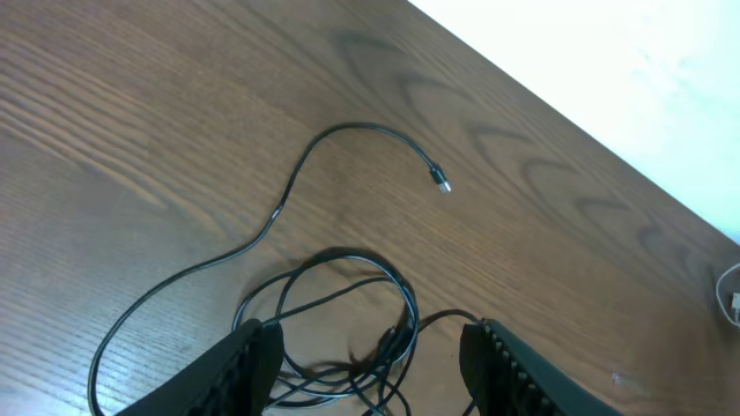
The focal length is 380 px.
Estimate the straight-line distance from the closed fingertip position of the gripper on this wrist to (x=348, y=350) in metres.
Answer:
0.33

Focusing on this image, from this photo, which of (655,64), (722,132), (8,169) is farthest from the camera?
(722,132)

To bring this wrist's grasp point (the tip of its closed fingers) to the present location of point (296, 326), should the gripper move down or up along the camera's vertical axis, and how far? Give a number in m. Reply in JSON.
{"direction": "down", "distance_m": 0.087}

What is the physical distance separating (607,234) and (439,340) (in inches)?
12.27

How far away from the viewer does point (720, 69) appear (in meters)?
0.38

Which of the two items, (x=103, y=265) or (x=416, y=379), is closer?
(x=103, y=265)

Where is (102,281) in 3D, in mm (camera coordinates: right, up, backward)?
(-239, -65, -329)

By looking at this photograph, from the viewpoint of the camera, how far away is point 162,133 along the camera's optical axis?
35.7 centimetres

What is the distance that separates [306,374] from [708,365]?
650 mm

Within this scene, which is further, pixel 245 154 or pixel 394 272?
pixel 394 272

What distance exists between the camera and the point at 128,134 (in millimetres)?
347

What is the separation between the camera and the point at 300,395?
37.9 cm

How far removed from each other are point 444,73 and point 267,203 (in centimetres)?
27.4

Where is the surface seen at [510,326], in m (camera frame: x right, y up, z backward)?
(0.175, -0.150, -0.474)

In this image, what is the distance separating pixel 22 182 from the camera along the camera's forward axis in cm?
31.6

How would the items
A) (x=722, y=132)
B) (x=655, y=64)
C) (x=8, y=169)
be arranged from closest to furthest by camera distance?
(x=8, y=169), (x=655, y=64), (x=722, y=132)

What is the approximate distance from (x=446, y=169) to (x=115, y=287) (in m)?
0.37

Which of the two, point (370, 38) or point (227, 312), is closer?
point (227, 312)

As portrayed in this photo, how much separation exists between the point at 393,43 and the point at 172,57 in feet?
0.80

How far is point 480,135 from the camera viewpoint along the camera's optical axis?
485mm

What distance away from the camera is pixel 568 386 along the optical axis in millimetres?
63

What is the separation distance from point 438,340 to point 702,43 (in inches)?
15.98

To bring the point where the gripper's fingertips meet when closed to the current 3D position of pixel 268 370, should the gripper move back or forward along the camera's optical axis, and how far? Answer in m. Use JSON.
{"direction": "back", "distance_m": 0.017}

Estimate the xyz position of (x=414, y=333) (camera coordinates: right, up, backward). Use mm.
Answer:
(46, -139, -417)

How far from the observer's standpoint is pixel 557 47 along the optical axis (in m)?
0.44

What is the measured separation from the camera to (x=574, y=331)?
510mm

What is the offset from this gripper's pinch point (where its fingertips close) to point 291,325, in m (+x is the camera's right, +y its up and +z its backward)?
(-0.081, -0.085, -0.287)
